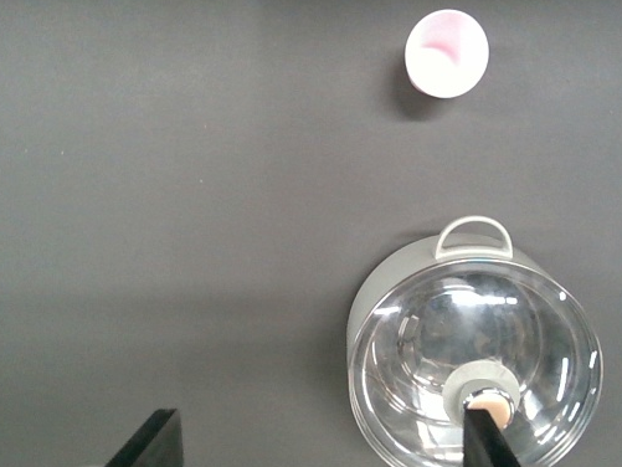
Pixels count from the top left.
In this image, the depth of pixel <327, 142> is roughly 0.548 m.
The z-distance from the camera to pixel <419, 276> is 0.441 m.
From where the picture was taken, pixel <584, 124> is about 0.518 m away.
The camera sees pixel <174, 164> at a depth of 0.569 m.
